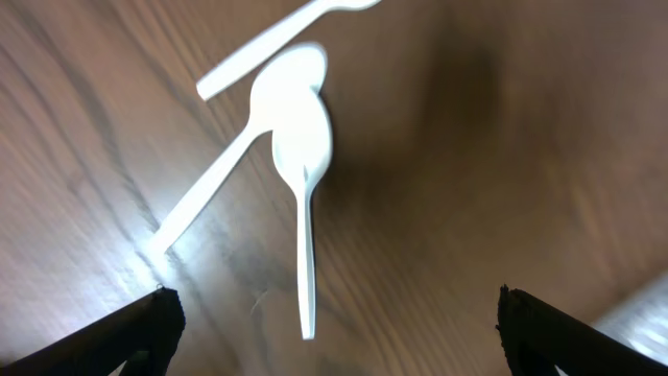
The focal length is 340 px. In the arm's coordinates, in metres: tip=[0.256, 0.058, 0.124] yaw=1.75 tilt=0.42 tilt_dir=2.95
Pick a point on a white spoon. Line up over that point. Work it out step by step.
White spoon: pixel (295, 69)
Spot straight below the gripper: (302, 224)
Gap right in the picture ~ -0.005 m
Gap up in the picture ~ 0.102 m
Picture right, in the arm's axes = (cos(yaw), sin(yaw)) = (cos(1.75), sin(1.75)) = (-0.178, 0.984)
Picture up, in the arm's axes = (-sin(yaw), cos(yaw)) = (-0.984, -0.178)
Move = gap right * picture right + gap up * picture up = -0.005 * (-0.178, 0.984) + 0.102 * (-0.984, -0.178) = (-0.099, -0.023) m
Target = tip + move = (0.256, 0.058) + (-0.099, -0.023) = (0.157, 0.035) m
Length of the move = sqrt((-0.099)**2 + (-0.023)**2) = 0.102 m
Lined up to begin with (within 0.02 m)? 0.102 >= 0.02, so no
